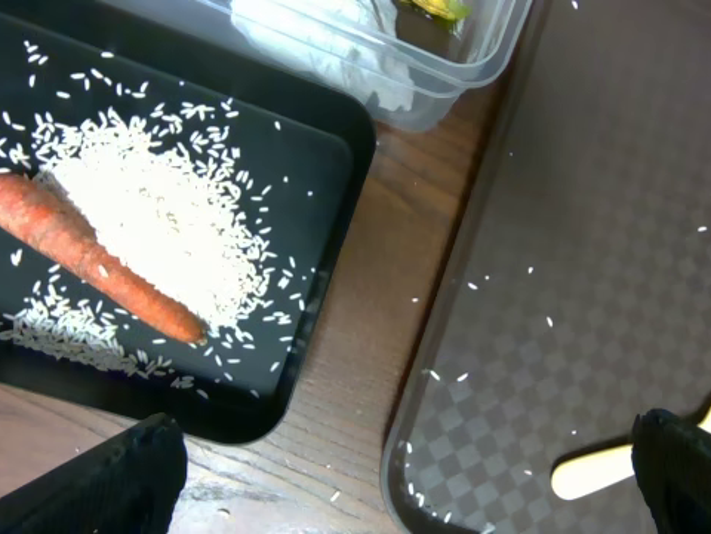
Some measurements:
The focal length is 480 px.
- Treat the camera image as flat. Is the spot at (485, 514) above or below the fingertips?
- below
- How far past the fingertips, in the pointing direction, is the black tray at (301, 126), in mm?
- 222 mm
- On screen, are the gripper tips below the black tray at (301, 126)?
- yes
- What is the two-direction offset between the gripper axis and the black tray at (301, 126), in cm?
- left by 6.1 cm and up by 2.1 cm
